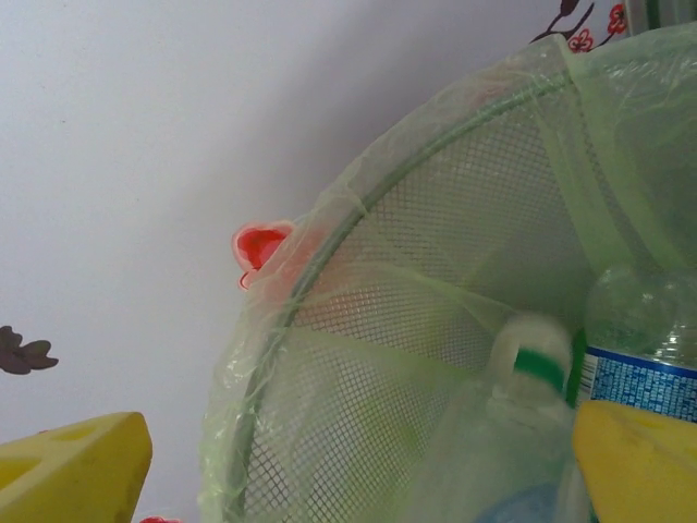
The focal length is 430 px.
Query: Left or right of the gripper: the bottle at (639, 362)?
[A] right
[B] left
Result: A
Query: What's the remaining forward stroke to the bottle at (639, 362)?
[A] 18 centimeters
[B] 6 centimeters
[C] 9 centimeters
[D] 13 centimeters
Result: C
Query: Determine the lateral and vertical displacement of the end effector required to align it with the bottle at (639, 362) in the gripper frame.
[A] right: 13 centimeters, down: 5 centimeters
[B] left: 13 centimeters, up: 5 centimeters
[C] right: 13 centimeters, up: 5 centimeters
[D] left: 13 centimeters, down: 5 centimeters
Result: A
